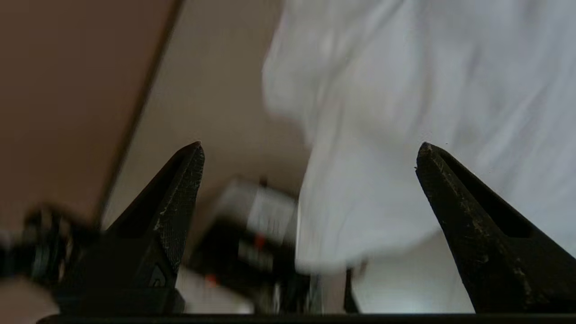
- how far away is the duvet at (405, 90) from the camera in this shot
Report lengths in centimeters. Answer in JSON.
- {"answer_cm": 29.4}
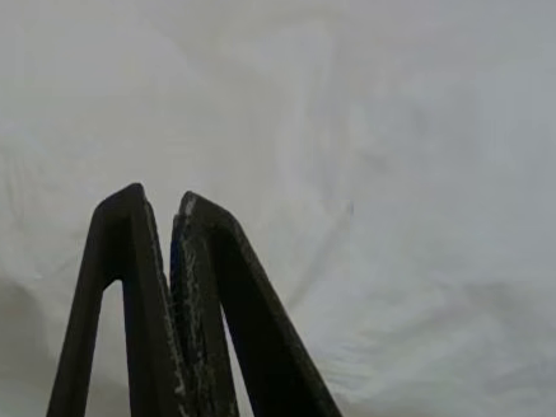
- how far away is the point at (319, 195) from the camera in this shot
Report lengths in centimeters. Answer in JSON.
- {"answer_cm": 37.8}
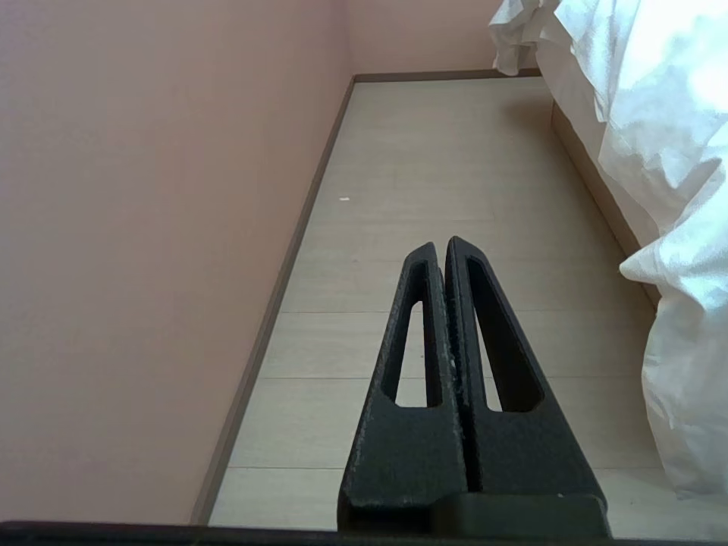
- how far away is the point at (76, 323) from the camera in this shot
Report lengths in centimeters. Answer in JSON.
- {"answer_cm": 52.6}
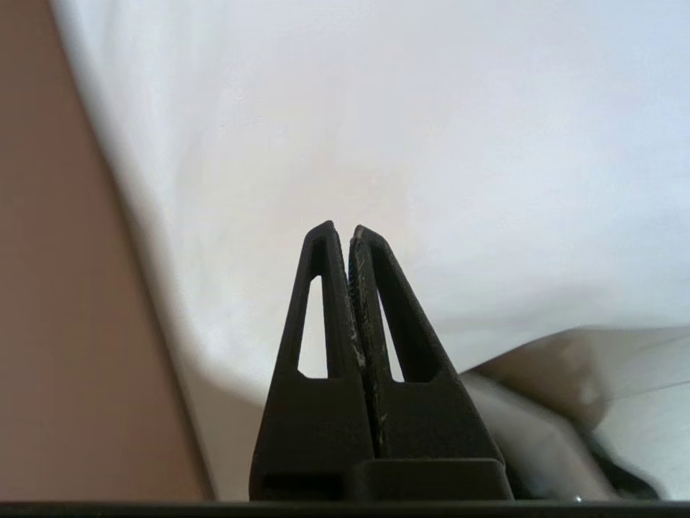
- how far away is the duvet at (427, 129) from the camera in this shot
Report lengths in centimeters. Answer in JSON.
- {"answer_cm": 31.6}
